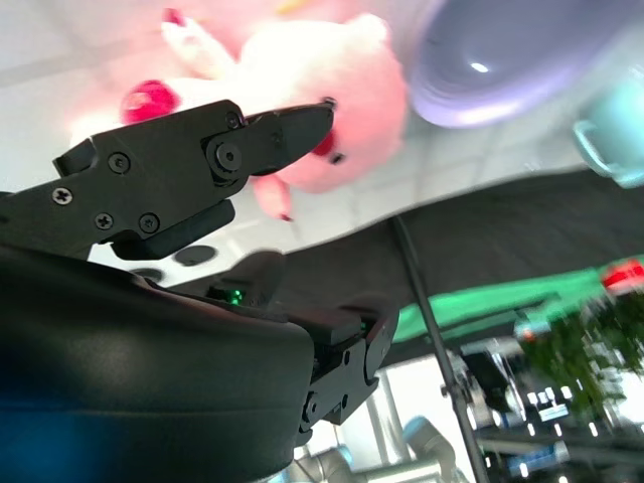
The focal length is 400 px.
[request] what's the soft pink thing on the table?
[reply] a stuffed animal toy
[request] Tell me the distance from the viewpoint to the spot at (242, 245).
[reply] 0.524 m
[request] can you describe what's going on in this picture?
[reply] a black robot gripper is open over a white table, with a pink stuffed toy just beyond its fingers. a purple bowl and a light teal cup-like item sit near the top right. the background is blurry, with a dark strip, some green material, leafy greenery and what look like robot arms.
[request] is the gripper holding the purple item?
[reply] no, the purple item is sitting away from the gripper's fingers.
